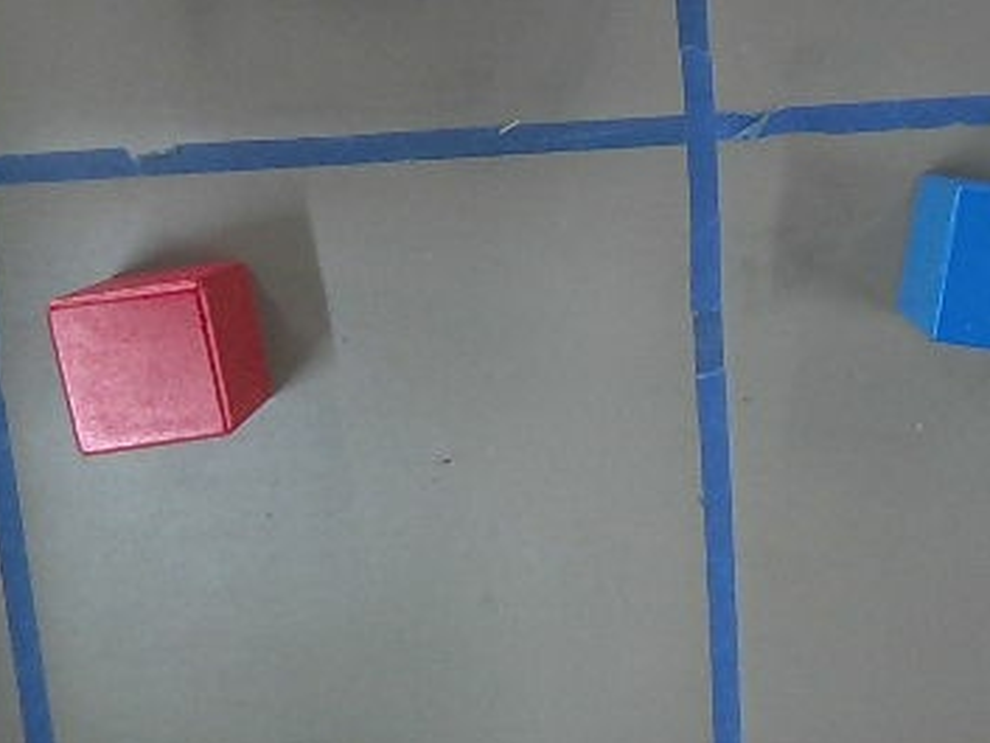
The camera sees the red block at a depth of 0.391 metres.
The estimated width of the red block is 0.063 metres.
